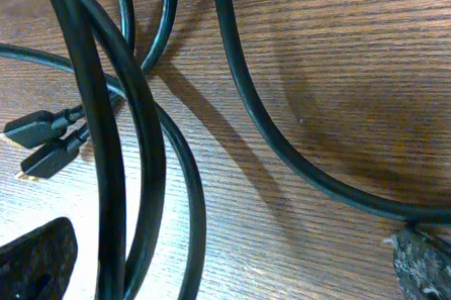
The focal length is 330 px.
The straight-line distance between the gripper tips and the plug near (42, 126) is 4.2 in.
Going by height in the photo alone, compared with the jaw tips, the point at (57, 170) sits higher.
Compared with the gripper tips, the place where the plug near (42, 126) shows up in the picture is higher.
